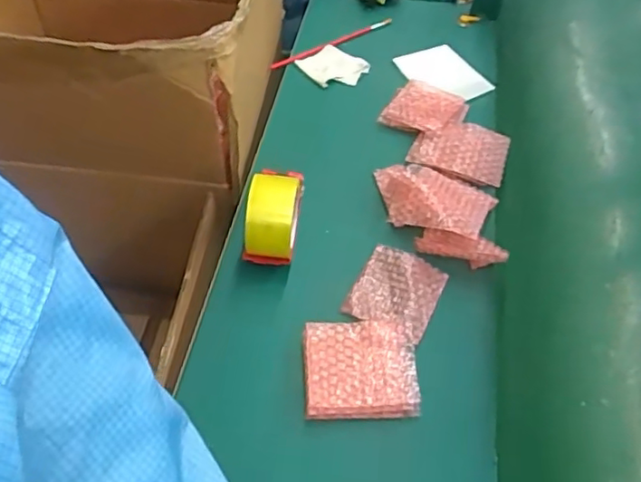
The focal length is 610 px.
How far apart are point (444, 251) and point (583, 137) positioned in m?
0.369

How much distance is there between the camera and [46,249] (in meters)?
0.343

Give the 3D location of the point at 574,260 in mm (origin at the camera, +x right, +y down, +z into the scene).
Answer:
(352, 27, 839)

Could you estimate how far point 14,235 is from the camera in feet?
1.071

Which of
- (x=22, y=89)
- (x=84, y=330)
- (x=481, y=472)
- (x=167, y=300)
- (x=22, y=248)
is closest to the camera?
(x=22, y=248)

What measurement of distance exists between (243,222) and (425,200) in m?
0.239

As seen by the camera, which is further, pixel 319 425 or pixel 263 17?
pixel 263 17

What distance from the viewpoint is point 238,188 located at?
2.885 ft

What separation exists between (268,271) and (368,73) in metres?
0.452

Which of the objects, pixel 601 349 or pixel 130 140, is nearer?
pixel 601 349

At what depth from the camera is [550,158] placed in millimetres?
936

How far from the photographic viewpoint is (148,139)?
0.831 m

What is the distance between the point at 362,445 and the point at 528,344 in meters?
0.232

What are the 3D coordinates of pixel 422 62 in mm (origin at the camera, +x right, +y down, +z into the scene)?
(179, -314, 1061)

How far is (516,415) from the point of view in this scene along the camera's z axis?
0.666 m

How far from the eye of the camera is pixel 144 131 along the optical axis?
0.818 meters

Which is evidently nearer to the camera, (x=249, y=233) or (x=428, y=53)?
(x=249, y=233)

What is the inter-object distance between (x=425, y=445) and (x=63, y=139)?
623mm

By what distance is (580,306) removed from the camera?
78.1 centimetres

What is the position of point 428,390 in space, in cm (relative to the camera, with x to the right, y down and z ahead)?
(12.4, 17.2, 69.4)

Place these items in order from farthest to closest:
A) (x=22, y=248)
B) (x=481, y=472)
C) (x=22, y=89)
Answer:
(x=22, y=89), (x=481, y=472), (x=22, y=248)

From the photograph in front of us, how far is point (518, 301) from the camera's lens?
0.758m

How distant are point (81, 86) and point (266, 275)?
1.091 ft
